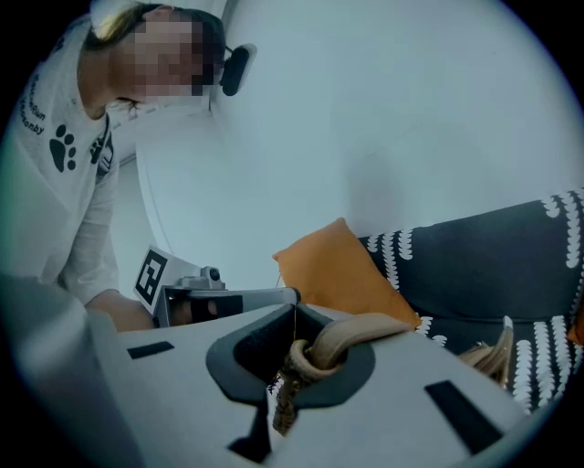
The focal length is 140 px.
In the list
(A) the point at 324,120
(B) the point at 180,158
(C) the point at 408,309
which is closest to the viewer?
(C) the point at 408,309

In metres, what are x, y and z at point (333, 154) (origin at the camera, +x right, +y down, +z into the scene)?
(0.179, -0.376, 0.562)

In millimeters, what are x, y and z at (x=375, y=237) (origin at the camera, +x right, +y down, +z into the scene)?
(340, 1, 530)

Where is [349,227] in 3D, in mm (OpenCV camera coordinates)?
(272, -48, 645)

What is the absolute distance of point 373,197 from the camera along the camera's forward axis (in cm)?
50.3

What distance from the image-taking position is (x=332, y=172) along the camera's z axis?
609 millimetres

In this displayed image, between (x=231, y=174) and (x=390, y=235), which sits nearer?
(x=390, y=235)

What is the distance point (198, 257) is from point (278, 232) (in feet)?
2.75

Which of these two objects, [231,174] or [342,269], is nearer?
[342,269]

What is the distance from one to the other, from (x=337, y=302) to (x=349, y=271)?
11.6 cm

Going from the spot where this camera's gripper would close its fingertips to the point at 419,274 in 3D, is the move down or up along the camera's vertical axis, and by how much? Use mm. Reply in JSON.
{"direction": "down", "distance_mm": 74}

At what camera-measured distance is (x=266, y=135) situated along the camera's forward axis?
869 mm

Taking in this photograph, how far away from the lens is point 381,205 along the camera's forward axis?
0.48m

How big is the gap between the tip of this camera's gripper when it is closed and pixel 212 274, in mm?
147

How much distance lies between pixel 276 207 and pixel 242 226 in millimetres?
532

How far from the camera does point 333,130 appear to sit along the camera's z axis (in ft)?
1.66

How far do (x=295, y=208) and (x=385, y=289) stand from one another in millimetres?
708

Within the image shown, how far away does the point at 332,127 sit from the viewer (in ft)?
1.65

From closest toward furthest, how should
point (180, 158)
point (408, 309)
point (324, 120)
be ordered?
point (408, 309) → point (324, 120) → point (180, 158)

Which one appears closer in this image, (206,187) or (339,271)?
(339,271)

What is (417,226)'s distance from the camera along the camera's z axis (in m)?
0.40

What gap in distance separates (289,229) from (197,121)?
1.90m

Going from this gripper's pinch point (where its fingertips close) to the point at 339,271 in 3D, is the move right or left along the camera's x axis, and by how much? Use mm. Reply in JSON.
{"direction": "right", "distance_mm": 170}

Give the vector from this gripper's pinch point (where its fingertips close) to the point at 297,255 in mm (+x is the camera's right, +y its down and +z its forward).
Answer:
(20, 22, 452)

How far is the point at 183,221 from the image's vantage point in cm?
117.1

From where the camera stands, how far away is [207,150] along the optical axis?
1.31 m

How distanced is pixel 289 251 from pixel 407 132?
616 millimetres
